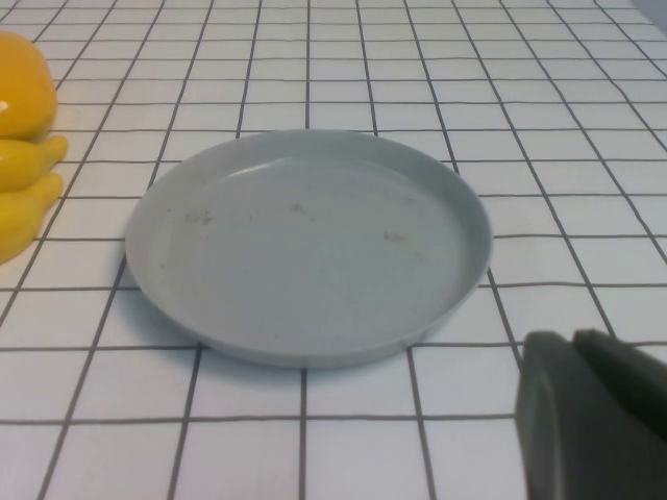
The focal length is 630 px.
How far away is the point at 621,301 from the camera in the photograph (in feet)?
1.08

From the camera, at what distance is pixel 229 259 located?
34.6 cm

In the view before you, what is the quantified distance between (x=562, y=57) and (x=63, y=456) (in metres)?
0.50

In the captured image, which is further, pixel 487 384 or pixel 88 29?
pixel 88 29

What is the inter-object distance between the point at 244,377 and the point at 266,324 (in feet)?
0.10

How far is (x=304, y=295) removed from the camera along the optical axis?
1.070ft

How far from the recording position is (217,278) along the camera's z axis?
334 mm

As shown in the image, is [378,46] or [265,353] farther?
[378,46]

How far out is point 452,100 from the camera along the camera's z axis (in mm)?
497

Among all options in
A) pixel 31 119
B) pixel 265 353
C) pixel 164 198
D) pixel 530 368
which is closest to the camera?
pixel 530 368

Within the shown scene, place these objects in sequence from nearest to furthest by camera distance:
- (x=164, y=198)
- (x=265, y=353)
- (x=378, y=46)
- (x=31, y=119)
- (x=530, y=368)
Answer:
(x=530, y=368)
(x=265, y=353)
(x=164, y=198)
(x=31, y=119)
(x=378, y=46)

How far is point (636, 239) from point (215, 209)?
0.810ft

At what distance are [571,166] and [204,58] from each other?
0.32 meters

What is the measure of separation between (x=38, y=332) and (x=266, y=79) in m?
0.29

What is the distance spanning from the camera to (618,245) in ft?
1.20

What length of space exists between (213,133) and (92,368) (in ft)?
0.71

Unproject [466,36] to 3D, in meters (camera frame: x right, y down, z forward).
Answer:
(0.125, -0.211, 0.593)

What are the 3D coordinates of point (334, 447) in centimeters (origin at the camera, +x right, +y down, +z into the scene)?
(0.1, 7.6, 26.2)

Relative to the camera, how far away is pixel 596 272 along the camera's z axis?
346 millimetres

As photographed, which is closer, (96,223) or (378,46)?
(96,223)

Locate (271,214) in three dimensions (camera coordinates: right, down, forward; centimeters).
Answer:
(-3.6, -3.0, 37.8)

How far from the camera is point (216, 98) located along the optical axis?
1.625ft

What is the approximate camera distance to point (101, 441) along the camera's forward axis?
263 millimetres
